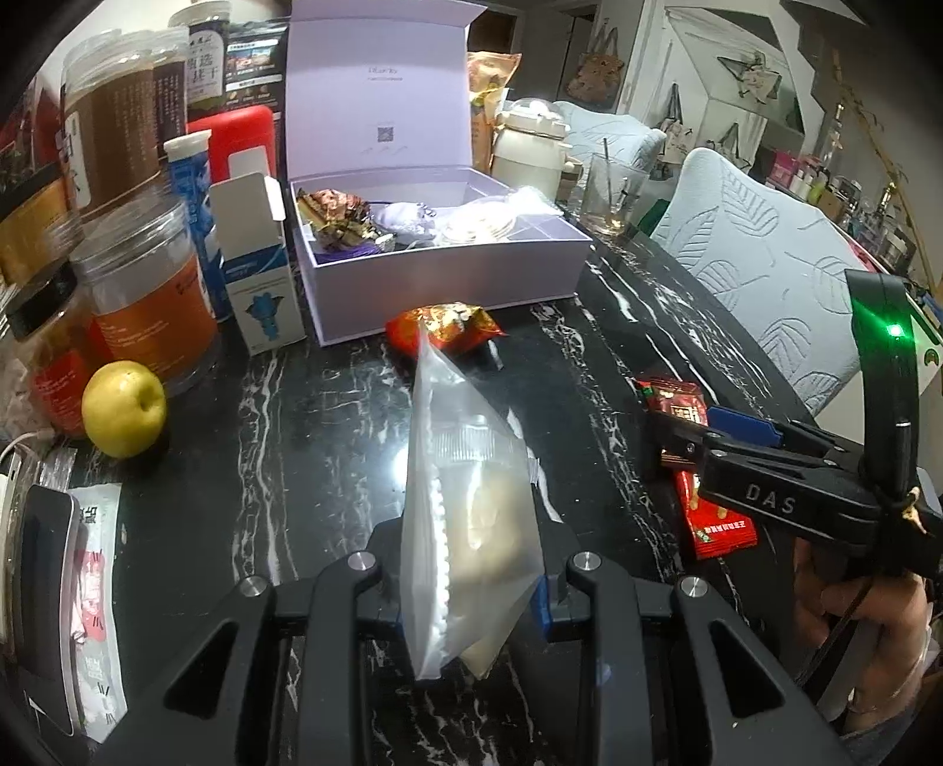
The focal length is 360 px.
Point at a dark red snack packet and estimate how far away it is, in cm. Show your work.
Position in the image: (457, 328)
Edge pixels: (387, 336), (496, 323)
Apparent size = √((496 − 387)² + (336 − 323)²) = 110 px
Physical size ≈ 6.8 cm
Depth = focal length × physical size ÷ apparent size = 360 × 6.8 ÷ 110 = 22.3 cm
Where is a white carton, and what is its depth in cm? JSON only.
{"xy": [247, 203], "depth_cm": 14.0}
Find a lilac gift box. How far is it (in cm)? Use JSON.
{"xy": [378, 123], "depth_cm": 31.0}
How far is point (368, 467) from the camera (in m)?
0.173
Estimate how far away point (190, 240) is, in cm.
15.1
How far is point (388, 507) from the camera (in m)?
0.161
